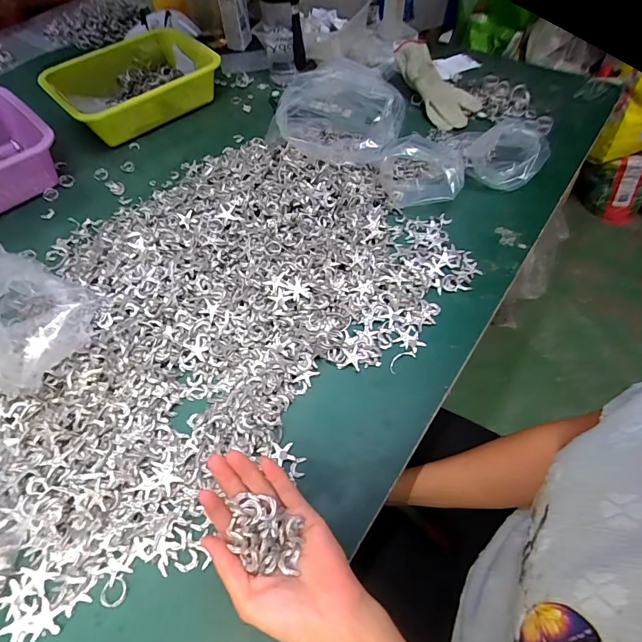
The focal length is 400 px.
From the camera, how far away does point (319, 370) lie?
441 mm

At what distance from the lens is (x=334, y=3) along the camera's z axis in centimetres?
84.9

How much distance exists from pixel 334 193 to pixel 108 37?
30.24 inches

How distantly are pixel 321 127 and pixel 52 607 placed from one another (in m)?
0.70

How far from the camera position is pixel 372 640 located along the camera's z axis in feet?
0.86

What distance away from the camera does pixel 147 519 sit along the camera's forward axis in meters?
0.35

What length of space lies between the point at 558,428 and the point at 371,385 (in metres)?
0.20

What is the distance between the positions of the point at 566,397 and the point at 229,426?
112.9 centimetres

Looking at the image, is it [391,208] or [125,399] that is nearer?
[125,399]

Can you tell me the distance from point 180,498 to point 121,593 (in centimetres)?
8.2

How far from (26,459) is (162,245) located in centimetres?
27.2

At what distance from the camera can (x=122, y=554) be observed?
34.8 centimetres

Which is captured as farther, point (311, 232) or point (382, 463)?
point (311, 232)

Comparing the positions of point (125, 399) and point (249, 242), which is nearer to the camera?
point (125, 399)

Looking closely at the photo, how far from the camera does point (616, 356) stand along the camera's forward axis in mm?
1212

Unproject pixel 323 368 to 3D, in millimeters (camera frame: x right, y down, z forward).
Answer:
(3, 53, 442)

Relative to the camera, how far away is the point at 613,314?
129.1 centimetres

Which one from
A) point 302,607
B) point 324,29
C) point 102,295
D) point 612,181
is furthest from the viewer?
point 612,181

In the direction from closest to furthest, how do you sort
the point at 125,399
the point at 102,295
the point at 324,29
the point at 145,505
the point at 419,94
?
the point at 145,505
the point at 125,399
the point at 102,295
the point at 419,94
the point at 324,29

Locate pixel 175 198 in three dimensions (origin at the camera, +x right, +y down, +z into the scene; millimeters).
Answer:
(-212, -179, 577)

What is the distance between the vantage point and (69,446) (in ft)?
1.25

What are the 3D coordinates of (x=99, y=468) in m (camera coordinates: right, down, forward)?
(-0.206, 0.137, 0.369)

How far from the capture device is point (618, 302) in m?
1.31
